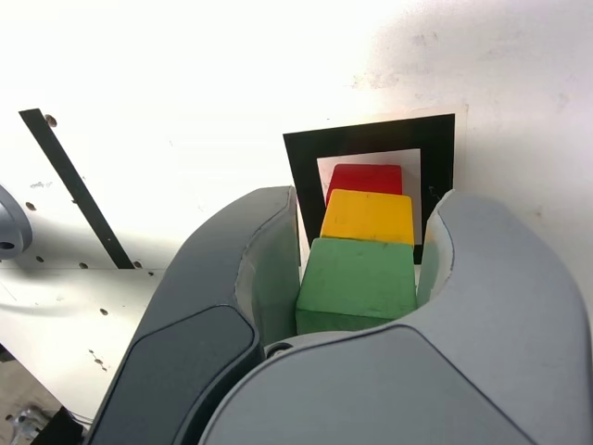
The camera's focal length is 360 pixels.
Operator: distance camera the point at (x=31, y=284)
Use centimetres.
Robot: 38.6
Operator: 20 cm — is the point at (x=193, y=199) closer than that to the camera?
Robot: No
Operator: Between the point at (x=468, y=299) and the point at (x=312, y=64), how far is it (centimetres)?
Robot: 16.4
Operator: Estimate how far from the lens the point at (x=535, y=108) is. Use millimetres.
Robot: 182
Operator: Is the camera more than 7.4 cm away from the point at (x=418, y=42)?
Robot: Yes
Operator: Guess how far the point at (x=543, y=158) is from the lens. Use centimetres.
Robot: 19.5
